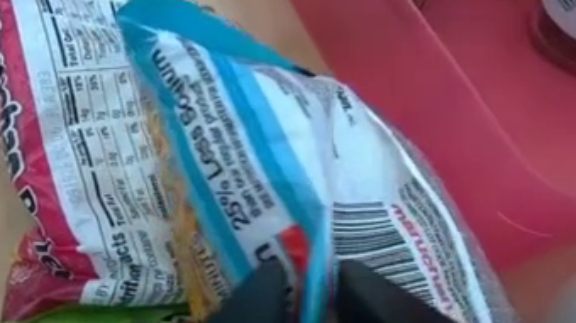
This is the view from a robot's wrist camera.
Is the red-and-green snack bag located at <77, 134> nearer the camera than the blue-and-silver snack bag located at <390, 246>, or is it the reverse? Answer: the blue-and-silver snack bag
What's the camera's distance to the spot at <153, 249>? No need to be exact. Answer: 13cm
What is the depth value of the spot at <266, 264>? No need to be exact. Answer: 10cm
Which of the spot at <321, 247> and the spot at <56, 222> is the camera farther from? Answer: the spot at <56, 222>
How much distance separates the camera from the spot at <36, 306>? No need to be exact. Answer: 12cm
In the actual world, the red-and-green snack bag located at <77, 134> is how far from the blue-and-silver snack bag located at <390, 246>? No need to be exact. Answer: 9cm
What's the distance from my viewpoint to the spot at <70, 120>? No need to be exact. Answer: 15cm
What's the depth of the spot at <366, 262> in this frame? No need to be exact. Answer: 10cm
